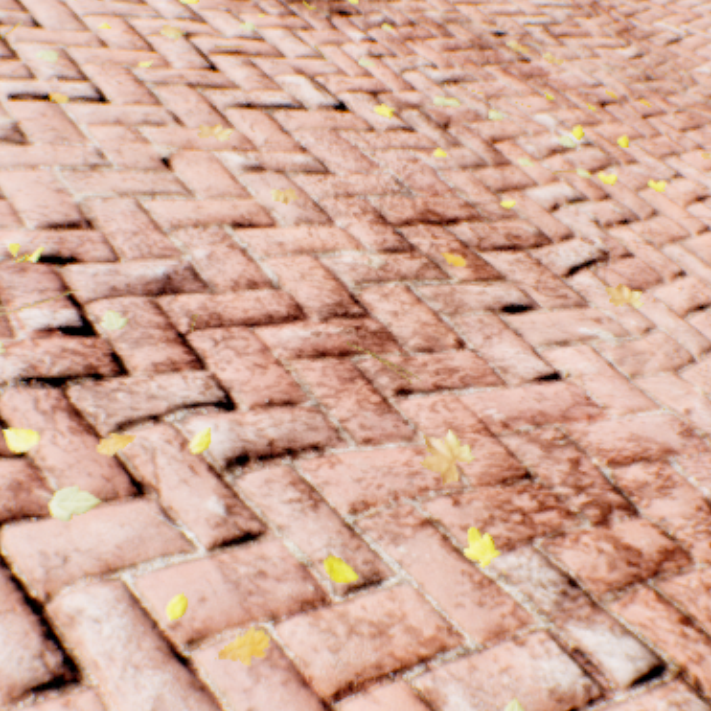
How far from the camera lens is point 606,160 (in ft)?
9.86

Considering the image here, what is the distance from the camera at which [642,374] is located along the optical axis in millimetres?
2053

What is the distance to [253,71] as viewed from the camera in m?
2.93

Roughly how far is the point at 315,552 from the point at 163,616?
1.18ft

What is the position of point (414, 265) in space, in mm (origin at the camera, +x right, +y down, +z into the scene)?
(216, -325, 2218)

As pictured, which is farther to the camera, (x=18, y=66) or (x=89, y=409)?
(x=18, y=66)

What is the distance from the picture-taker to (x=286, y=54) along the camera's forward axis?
310cm

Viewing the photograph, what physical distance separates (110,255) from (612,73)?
3265mm

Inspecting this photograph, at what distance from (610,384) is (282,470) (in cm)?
112

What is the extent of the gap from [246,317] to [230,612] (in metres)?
0.90

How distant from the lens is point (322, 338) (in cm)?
192

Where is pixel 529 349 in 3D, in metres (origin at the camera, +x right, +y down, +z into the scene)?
(0.58, -0.02, 2.04)

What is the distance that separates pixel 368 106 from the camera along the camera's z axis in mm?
2901

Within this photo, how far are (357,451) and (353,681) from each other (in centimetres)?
57

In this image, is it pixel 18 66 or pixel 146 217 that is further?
pixel 18 66

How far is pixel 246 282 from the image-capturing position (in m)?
2.02

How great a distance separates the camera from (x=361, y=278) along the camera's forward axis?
212 cm

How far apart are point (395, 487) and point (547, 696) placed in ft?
1.92

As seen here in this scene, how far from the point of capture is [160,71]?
9.13 feet

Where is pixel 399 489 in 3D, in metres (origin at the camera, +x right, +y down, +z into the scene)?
(0.12, 0.36, 1.62)

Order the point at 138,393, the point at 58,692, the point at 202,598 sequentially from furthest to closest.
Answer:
the point at 138,393, the point at 202,598, the point at 58,692

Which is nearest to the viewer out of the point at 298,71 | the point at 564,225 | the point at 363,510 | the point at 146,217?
the point at 363,510
